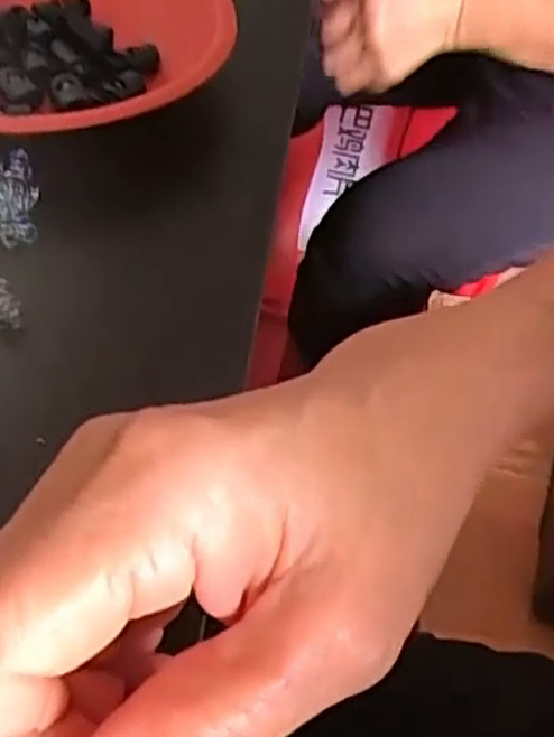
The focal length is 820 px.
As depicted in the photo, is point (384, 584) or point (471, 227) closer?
point (384, 584)

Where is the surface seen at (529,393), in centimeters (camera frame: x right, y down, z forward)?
(5.7, 0.6, 18.9)

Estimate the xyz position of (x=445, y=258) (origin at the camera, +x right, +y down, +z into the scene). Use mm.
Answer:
(158, -102, 794)

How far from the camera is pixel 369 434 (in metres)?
0.159

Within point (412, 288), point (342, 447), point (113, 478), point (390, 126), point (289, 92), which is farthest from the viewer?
point (390, 126)

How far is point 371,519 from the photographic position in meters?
0.149

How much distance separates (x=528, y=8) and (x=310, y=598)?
66.1cm

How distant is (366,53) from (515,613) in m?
0.479

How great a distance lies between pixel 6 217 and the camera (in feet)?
0.962

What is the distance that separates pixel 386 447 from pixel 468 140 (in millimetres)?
703

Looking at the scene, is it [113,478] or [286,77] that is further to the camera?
[286,77]

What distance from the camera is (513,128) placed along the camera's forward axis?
0.789 meters

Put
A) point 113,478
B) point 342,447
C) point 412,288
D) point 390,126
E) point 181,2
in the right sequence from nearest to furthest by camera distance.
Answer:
point 113,478 < point 342,447 < point 181,2 < point 412,288 < point 390,126

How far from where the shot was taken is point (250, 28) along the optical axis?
1.586ft

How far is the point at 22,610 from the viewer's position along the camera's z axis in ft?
0.403

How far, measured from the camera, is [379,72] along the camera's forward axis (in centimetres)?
75.5

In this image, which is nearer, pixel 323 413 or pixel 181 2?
pixel 323 413

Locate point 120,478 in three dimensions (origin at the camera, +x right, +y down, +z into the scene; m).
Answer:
(-0.025, 0.018, 0.130)

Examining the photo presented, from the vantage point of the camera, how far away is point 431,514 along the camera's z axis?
0.159m

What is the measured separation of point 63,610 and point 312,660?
4.4 cm

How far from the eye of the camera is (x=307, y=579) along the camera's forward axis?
0.465ft
